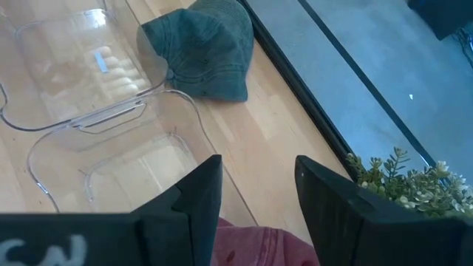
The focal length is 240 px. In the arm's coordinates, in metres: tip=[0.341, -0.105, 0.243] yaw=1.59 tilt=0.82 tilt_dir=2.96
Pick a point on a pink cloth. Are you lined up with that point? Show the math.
Pink cloth: pixel (253, 246)
Going straight down, the gripper lands at: (202, 223)
Error right in the picture ~ 0.024 m
Error up in the picture ~ -0.028 m
Picture right, in the arm's axes = (cos(yaw), sin(yaw)) = (cos(1.59), sin(1.59)) = (-0.019, 1.000)
Picture up, in the arm's axes = (-sin(yaw), cos(yaw)) = (-1.000, -0.019)
Move = error right * picture right + error up * picture up = 0.024 * (-0.019, 1.000) + (-0.028) * (-1.000, -0.019) = (0.028, 0.025) m
New position = tip + move = (0.341, -0.105) + (0.028, 0.025) = (0.369, -0.080) m
Distance to move = sqrt(0.028**2 + 0.025**2) = 0.038 m
Lined up (within 0.02 m)? 0.038 >= 0.02, so no
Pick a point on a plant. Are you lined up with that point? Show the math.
Plant: pixel (431, 191)
Going straight down, the gripper lands at: (202, 223)
Error right in the picture ~ 0.180 m
Error up in the picture ~ 0.016 m
Picture right, in the arm's axes = (cos(yaw), sin(yaw)) = (cos(1.59), sin(1.59)) = (-0.019, 1.000)
Picture up, in the arm's axes = (-sin(yaw), cos(yaw)) = (-1.000, -0.019)
Move = error right * picture right + error up * picture up = 0.180 * (-0.019, 1.000) + 0.016 * (-1.000, -0.019) = (-0.019, 0.180) m
New position = tip + move = (0.341, -0.105) + (-0.019, 0.180) = (0.322, 0.075) m
Distance to move = sqrt((-0.019)**2 + 0.180**2) = 0.181 m
Lined up (within 0.02 m)? 0.181 >= 0.02, so no
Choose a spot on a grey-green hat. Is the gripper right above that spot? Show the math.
Grey-green hat: pixel (199, 36)
Going straight down, the gripper lands at: (202, 223)
Error right in the picture ~ -0.030 m
Error up in the picture ~ 0.280 m
Picture right, in the arm's axes = (cos(yaw), sin(yaw)) = (cos(1.59), sin(1.59)) = (-0.019, 1.000)
Picture up, in the arm's axes = (-sin(yaw), cos(yaw)) = (-1.000, -0.019)
Move = error right * picture right + error up * picture up = -0.030 * (-0.019, 1.000) + 0.280 * (-1.000, -0.019) = (-0.279, -0.035) m
New position = tip + move = (0.341, -0.105) + (-0.279, -0.035) = (0.062, -0.140) m
Distance to move = sqrt((-0.279)**2 + (-0.035)**2) = 0.281 m
Lined up (within 0.02 m)? 0.281 >= 0.02, so no
